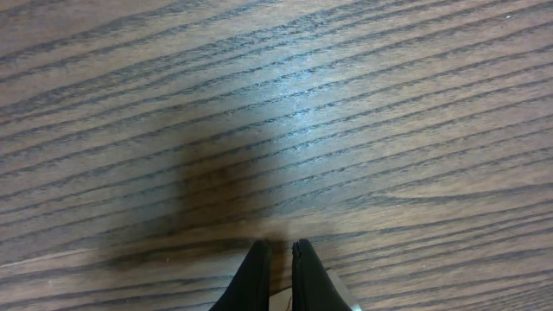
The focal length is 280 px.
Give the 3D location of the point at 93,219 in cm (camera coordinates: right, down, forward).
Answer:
(-7.1, 2.5, 10.7)

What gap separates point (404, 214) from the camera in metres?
0.123

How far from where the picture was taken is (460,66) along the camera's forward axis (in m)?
0.124

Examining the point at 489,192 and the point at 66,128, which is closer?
the point at 66,128

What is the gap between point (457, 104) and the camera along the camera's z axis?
0.124m

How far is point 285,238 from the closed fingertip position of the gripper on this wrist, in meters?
0.022

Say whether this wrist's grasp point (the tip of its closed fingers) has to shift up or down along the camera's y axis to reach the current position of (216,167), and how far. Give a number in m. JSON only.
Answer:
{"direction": "up", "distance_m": 0.029}

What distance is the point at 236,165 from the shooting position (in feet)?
0.372

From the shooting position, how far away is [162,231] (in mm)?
111

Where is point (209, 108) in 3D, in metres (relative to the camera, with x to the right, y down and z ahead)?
(-0.027, -0.019, 0.111)

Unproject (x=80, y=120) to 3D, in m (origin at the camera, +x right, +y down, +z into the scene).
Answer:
(-0.075, -0.014, 0.106)

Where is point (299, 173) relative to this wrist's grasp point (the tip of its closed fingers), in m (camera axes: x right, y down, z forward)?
(0.010, -0.027, 0.021)

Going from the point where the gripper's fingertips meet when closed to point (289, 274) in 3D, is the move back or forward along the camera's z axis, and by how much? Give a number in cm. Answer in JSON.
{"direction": "back", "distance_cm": 2.4}

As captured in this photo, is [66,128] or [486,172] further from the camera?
[486,172]

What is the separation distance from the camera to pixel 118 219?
0.109m

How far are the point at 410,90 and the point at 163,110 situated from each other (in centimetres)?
10.4

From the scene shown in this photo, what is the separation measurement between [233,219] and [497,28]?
0.144 meters

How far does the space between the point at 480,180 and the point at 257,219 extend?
0.338ft

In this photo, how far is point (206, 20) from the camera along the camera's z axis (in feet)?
0.361

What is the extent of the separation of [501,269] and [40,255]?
0.197 meters

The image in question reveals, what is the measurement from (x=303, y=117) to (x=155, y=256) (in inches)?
3.19

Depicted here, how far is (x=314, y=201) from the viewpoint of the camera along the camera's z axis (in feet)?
0.387

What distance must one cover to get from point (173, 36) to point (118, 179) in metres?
0.059

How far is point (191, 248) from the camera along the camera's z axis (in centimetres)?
11.2
